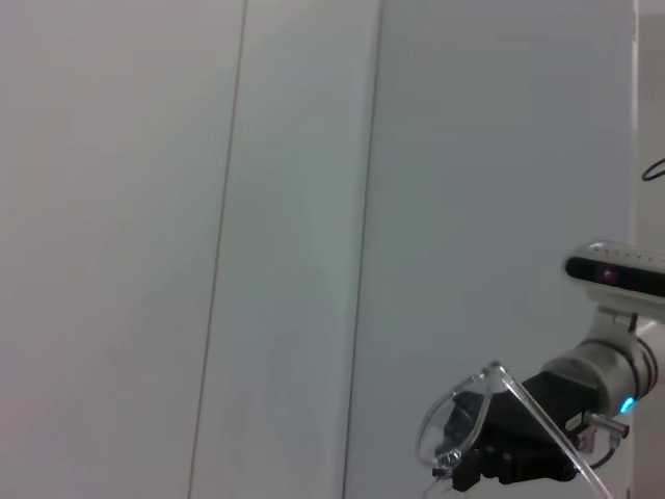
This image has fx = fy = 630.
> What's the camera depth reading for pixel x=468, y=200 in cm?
95.0
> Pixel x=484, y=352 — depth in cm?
91.1
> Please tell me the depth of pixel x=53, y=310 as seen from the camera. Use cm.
46.4
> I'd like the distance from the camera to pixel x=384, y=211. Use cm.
100.1
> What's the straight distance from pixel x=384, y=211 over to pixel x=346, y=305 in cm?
16.2
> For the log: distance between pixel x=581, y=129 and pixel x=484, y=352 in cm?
34.5
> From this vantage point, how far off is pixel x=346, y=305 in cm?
96.6
